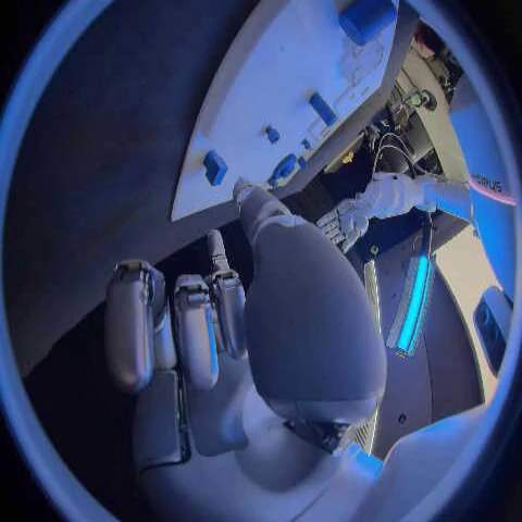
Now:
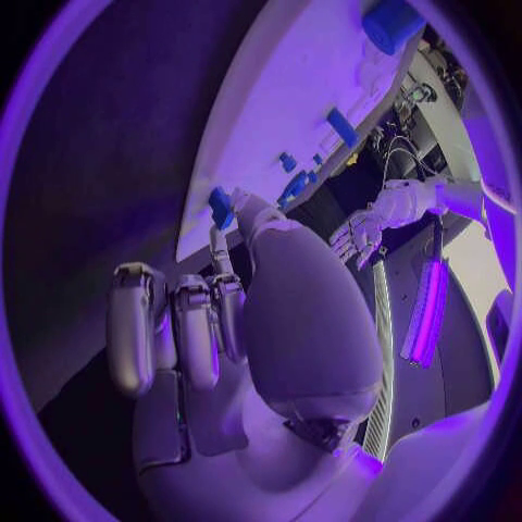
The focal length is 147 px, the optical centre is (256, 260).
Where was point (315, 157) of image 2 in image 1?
[304, 141]
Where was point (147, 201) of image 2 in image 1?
[153, 152]
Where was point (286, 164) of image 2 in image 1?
[271, 136]
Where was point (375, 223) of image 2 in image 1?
[362, 211]
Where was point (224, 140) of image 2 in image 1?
[218, 107]
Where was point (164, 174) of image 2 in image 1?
[170, 131]
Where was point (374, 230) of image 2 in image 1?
[361, 218]
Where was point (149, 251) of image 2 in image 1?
[148, 203]
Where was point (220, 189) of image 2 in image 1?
[213, 152]
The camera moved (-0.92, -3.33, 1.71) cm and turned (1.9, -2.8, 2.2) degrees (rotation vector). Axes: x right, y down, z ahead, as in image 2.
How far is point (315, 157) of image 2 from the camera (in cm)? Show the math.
Match in image 1: (304, 141)
Lens distortion: too large to triangulate
Depth ≈ 24.2 cm
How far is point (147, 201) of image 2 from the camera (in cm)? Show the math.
Match in image 1: (153, 152)
Lens distortion: too large to triangulate
Depth ≈ 8.0 cm
